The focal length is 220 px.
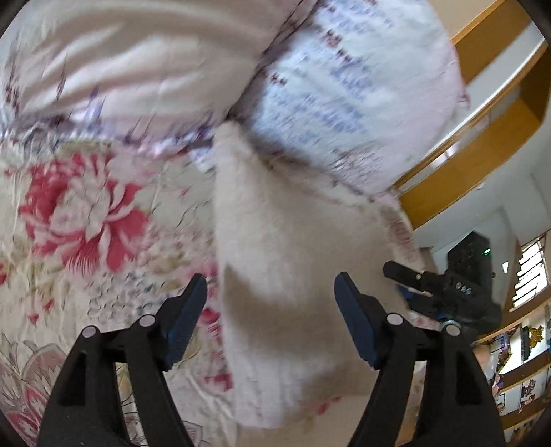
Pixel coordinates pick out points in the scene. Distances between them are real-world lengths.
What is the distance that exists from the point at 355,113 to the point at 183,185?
0.237 metres

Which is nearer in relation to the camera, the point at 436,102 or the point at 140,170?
the point at 140,170

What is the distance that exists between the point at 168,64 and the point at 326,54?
0.585ft

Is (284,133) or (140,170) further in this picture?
(284,133)

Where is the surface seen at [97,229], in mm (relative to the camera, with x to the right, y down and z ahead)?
(-131, 5, 122)

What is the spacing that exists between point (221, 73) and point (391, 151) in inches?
12.00

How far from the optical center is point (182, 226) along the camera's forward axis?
0.170 m

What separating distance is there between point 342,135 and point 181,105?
0.723ft

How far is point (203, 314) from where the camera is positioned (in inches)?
5.69

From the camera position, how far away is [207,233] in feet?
0.599

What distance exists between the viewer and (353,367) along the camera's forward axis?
18.7 centimetres

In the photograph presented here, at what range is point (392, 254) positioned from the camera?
40.5 cm

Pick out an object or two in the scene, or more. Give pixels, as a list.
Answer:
- floral bedspread (76, 217)
- cream cable-knit garment (291, 260)

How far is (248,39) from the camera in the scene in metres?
0.157

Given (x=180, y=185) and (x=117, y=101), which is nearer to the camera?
(x=117, y=101)

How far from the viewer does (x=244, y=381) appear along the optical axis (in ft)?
0.421

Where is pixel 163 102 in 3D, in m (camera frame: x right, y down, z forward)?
(-0.096, -0.104, 0.149)

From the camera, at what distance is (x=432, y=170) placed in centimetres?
139.0
